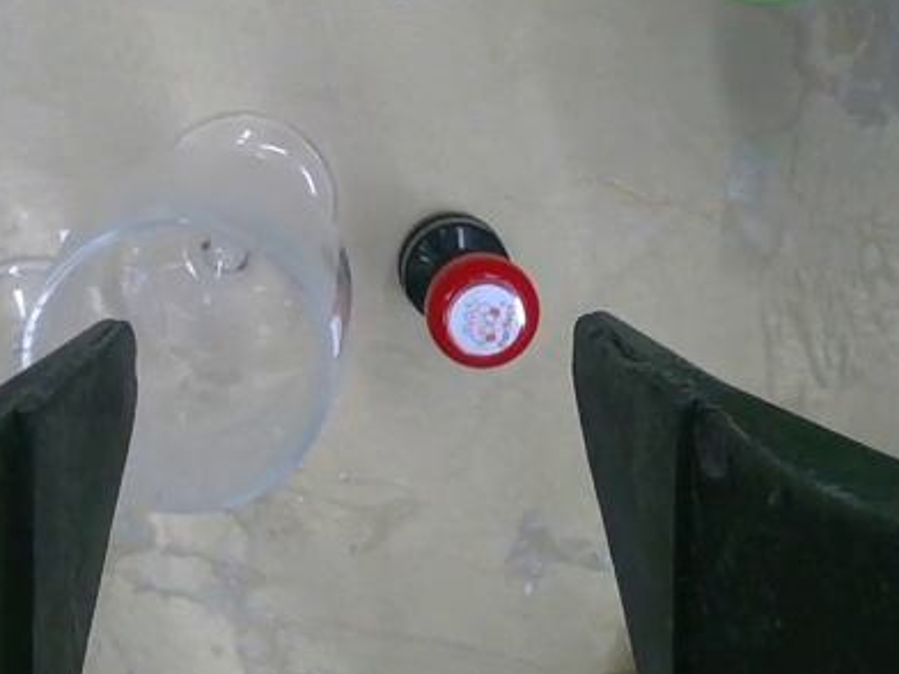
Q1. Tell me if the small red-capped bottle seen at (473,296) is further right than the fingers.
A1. Yes.

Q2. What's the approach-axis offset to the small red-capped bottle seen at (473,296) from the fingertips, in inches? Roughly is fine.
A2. 3 inches.

